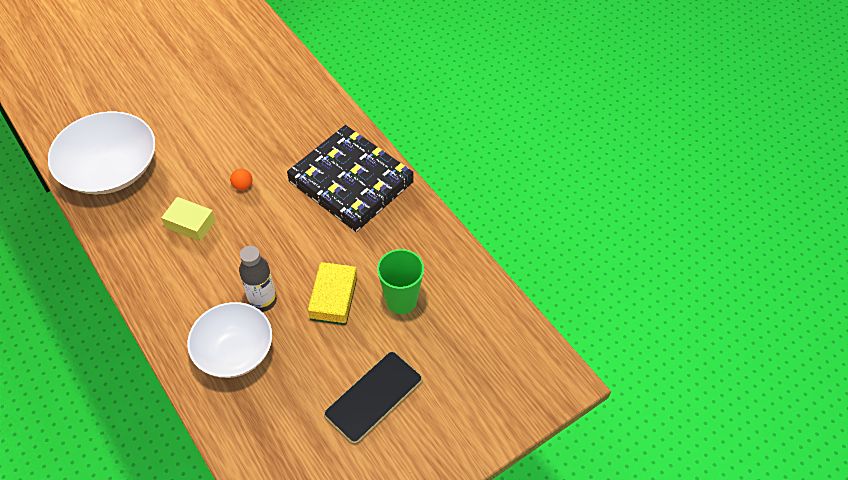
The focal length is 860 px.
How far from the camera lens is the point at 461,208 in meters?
2.58

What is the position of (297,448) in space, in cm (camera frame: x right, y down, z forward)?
(-19.2, 31.6, 130.8)

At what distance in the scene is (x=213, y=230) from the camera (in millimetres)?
1537

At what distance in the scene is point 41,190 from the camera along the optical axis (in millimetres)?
2611

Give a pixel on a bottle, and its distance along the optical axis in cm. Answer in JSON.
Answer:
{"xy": [257, 279], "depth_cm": 136.3}

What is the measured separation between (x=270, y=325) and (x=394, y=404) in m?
0.23

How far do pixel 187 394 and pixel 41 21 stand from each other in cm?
96.9

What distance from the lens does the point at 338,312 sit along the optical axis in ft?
4.60

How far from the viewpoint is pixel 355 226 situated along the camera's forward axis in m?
1.52

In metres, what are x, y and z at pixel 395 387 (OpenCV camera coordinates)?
(-0.045, 0.232, 1.358)

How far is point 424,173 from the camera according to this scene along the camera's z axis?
2660 millimetres

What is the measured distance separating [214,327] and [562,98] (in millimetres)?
1755

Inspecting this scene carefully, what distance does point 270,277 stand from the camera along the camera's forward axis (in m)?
1.39

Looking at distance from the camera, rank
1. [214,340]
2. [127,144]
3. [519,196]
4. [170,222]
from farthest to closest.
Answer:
[519,196] > [127,144] > [170,222] > [214,340]

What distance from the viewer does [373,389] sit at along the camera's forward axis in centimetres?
135.5

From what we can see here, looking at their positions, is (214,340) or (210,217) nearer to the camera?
(214,340)

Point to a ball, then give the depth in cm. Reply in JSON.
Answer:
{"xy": [241, 179], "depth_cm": 155.8}

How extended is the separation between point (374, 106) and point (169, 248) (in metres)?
1.41

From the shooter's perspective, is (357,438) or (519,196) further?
(519,196)
